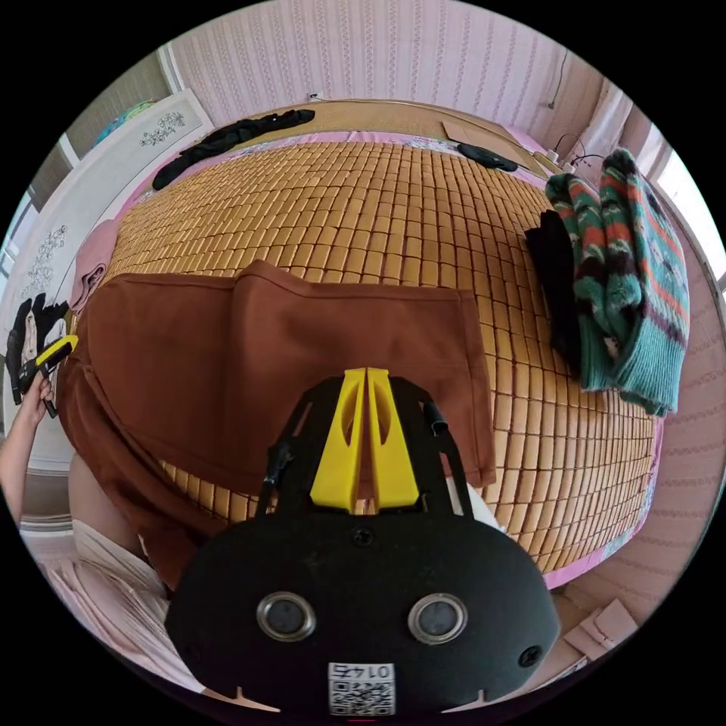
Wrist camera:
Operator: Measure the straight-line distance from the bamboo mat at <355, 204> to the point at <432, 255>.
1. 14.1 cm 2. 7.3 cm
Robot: 1. 14.1 cm
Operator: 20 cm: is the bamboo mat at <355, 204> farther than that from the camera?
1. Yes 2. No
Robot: 1. Yes
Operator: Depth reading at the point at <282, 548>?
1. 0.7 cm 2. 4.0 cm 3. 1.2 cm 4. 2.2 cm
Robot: 2. 4.0 cm
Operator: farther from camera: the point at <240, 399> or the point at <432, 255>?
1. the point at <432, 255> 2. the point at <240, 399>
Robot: 1. the point at <432, 255>
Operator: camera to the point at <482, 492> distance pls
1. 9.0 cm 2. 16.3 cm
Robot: 2. 16.3 cm
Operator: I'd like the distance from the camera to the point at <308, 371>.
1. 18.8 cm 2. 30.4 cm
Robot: 1. 18.8 cm
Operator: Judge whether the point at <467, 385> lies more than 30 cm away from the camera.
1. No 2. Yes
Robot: 1. No
